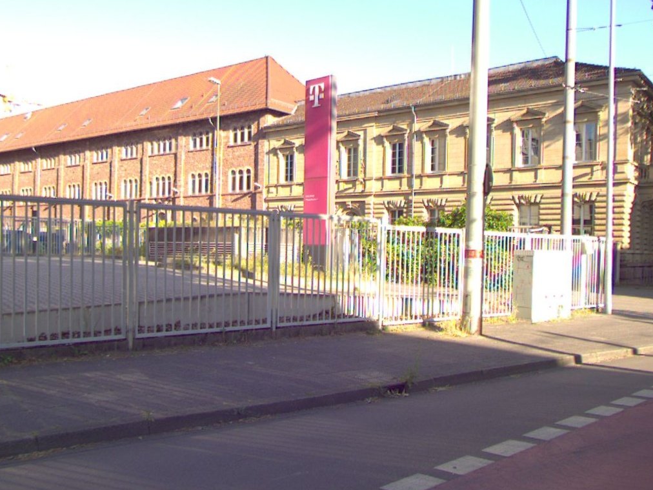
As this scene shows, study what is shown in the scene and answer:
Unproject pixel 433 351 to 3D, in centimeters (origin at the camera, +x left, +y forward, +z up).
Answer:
(-159, 987, -155)

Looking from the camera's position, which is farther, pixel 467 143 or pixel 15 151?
pixel 15 151

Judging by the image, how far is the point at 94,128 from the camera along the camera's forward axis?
196 feet

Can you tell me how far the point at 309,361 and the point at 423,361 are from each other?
162cm

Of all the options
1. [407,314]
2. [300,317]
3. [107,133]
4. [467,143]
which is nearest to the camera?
[300,317]

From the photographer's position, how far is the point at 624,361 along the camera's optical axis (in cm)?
1039

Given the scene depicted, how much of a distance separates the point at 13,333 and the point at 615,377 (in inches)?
307

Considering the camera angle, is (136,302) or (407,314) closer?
(136,302)

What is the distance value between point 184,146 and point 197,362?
47052 millimetres

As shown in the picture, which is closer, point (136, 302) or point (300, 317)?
point (136, 302)

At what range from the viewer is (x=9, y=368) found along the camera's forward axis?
6941mm

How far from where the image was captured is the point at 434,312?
1310cm

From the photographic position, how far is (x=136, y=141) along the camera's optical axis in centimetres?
5691

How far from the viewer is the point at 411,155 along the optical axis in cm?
4083

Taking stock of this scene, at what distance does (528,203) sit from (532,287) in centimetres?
2419

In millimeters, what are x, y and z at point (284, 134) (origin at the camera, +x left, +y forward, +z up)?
(3156, 46671, 7689)

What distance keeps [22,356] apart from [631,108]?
33372 millimetres

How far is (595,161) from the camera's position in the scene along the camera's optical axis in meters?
34.8

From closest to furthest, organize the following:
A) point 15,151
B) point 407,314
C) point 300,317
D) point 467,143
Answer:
point 300,317 < point 407,314 < point 467,143 < point 15,151

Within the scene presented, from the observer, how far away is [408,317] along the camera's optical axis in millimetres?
12379

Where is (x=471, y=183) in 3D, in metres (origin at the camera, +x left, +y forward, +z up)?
(-8.24, 38.28, 3.40)

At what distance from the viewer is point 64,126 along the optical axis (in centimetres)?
6469

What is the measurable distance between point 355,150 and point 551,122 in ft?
41.9
